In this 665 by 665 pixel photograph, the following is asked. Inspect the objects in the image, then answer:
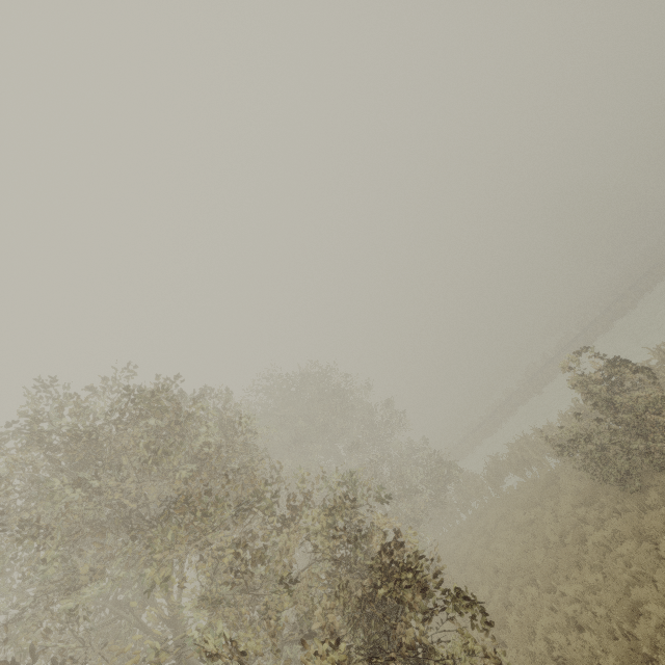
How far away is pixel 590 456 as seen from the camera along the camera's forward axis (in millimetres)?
11547

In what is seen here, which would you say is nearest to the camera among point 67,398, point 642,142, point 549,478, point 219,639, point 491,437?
point 219,639

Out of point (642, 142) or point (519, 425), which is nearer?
point (519, 425)

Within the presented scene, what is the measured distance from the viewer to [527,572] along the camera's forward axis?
11984mm

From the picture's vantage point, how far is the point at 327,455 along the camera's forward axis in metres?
23.0

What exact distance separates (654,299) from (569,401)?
15469 millimetres

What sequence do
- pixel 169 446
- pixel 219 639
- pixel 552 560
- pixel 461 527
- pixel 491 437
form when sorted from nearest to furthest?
1. pixel 219 639
2. pixel 169 446
3. pixel 552 560
4. pixel 461 527
5. pixel 491 437

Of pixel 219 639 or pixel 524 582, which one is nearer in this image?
pixel 219 639

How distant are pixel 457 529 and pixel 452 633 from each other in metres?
8.15

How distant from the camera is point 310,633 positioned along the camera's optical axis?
6.82m

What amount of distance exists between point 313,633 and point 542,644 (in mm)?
6559

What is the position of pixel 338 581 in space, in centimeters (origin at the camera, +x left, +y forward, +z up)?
(-12, 700, -524)

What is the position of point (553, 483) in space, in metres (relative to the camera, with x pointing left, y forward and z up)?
(-10.83, 16.31, -7.42)

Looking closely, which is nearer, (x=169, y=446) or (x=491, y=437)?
(x=169, y=446)

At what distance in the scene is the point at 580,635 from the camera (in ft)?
26.5

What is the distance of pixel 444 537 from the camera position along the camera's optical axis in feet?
64.9

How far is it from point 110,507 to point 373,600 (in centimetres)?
497

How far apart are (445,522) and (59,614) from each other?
23.2m

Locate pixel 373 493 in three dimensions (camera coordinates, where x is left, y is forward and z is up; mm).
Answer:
(-2259, 18297, -8834)

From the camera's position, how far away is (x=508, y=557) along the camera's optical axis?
13.8 metres
